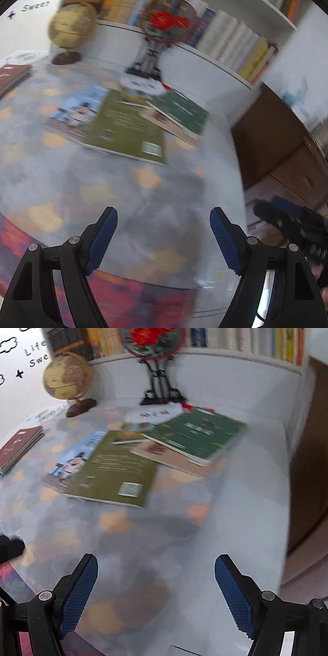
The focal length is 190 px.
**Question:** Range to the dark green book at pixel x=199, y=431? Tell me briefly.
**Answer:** That's 39.4 cm.

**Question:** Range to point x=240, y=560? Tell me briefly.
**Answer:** That's 22.3 cm.

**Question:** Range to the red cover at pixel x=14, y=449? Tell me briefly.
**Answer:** That's 46.5 cm.

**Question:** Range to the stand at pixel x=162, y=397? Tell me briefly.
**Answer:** That's 55.7 cm.

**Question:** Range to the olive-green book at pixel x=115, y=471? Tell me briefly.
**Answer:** That's 34.1 cm.

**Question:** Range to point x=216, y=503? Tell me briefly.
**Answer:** That's 28.4 cm.

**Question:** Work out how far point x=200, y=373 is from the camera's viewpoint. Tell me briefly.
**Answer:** About 47.0 cm from the camera.

